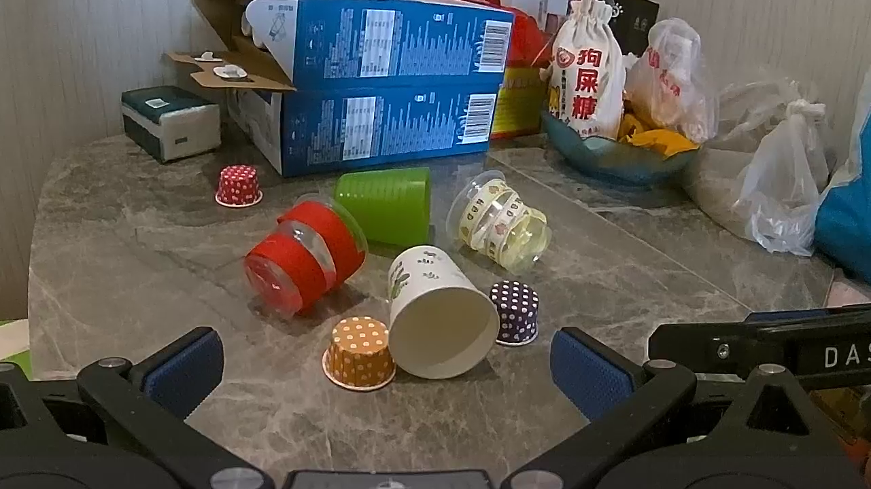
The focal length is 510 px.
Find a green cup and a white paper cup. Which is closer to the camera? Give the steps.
Green cup: at (386, 203), depth ≈ 43.2 cm
White paper cup: at (437, 318), depth ≈ 30.5 cm
Comparison: 30.5 < 43.2
Answer: white paper cup
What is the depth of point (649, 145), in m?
0.585
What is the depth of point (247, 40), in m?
0.660
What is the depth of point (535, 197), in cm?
59.4
